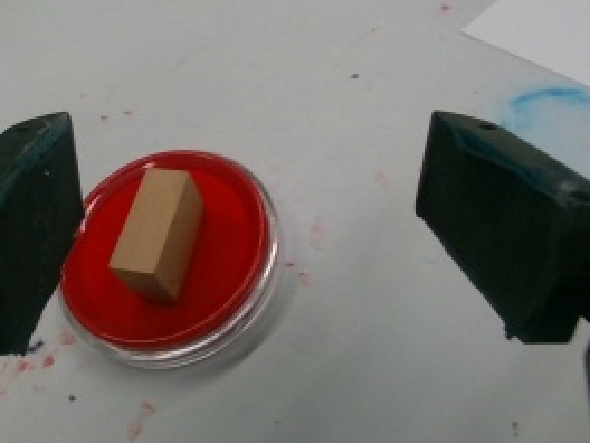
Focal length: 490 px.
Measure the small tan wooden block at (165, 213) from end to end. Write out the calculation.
True span ≈ 4.1 cm
Endpoints: (139, 293), (180, 170)
Span in the image = √((180 - 139)² + (293 - 170)²) = 130 px
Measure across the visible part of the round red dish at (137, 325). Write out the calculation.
True span ≈ 7.4 cm
Endpoints: (139, 349), (204, 153)
Span in the image = √((204 - 139)² + (349 - 153)²) = 206 px
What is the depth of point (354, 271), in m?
0.161
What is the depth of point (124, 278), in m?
0.146
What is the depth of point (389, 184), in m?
0.177
